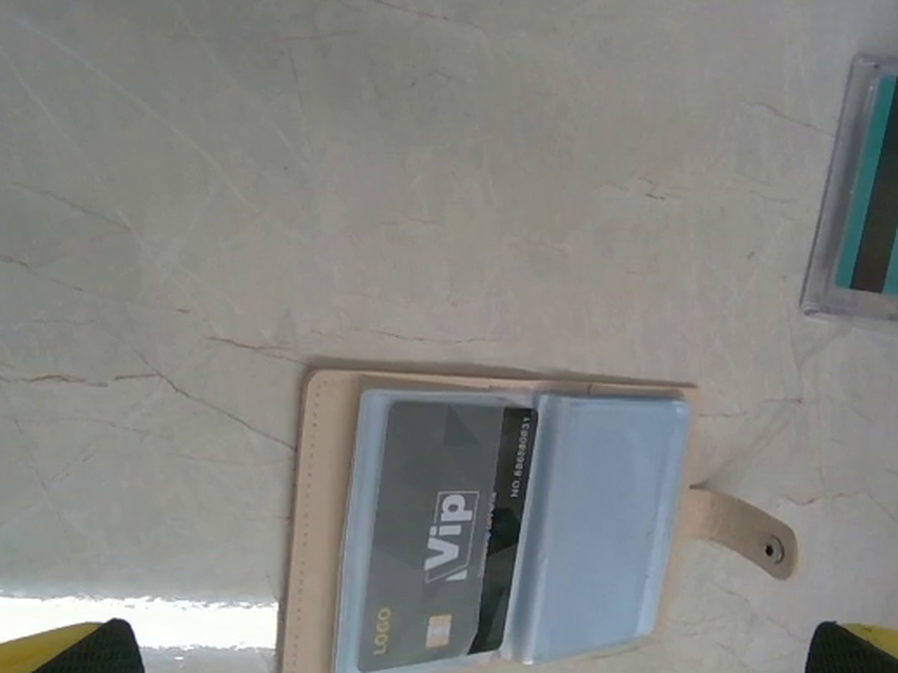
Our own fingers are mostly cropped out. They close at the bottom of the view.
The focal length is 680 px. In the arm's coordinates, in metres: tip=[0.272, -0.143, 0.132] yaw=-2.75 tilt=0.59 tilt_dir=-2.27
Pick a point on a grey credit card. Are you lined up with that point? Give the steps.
Grey credit card: at (455, 461)
Spot straight below the gripper: (257, 462)
Gap right in the picture ~ 0.058 m
Gap up in the picture ~ -0.006 m
Picture right, in the arm's axes = (cos(yaw), sin(yaw)) = (cos(-2.75), sin(-2.75)) = (-0.924, -0.382)
Picture up, in the arm's axes = (-sin(yaw), cos(yaw)) = (0.382, -0.924)
Move = gap right * picture right + gap up * picture up = 0.058 * (-0.924, -0.382) + (-0.006) * (0.382, -0.924) = (-0.056, -0.017) m
Goal = tip + move = (0.272, -0.143) + (-0.056, -0.017) = (0.216, -0.160) m
Length of the move = sqrt((-0.056)**2 + (-0.017)**2) = 0.059 m
Lined up (within 0.02 m)? 0.059 >= 0.02, so no
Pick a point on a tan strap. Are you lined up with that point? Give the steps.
Tan strap: at (717, 518)
Spot straight below the gripper: (257, 462)
Gap right in the picture ~ 0.181 m
Gap up in the picture ~ -0.049 m
Picture right, in the arm's axes = (cos(yaw), sin(yaw)) = (cos(-2.75), sin(-2.75)) = (-0.924, -0.382)
Picture up, in the arm's axes = (-sin(yaw), cos(yaw)) = (0.382, -0.924)
Move = gap right * picture right + gap up * picture up = 0.181 * (-0.924, -0.382) + (-0.049) * (0.382, -0.924) = (-0.186, -0.024) m
Goal = tip + move = (0.272, -0.143) + (-0.186, -0.024) = (0.086, -0.167) m
Length of the move = sqrt((-0.186)**2 + (-0.024)**2) = 0.188 m
Lined up (within 0.02 m)? 0.188 >= 0.02, so no
